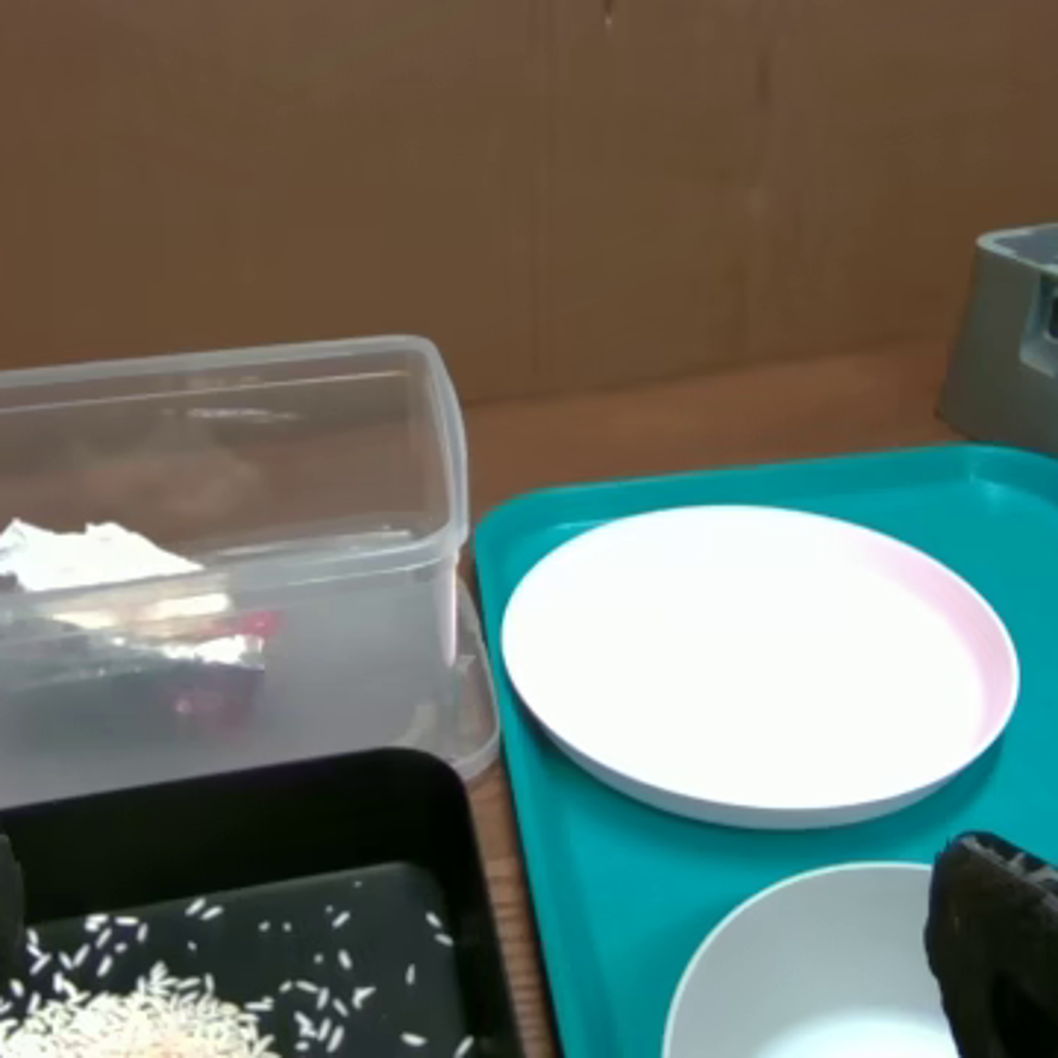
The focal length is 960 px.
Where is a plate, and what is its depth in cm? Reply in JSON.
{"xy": [759, 662], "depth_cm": 37.2}
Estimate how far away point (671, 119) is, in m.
0.570
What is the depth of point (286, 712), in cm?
30.5
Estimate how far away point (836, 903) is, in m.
0.233
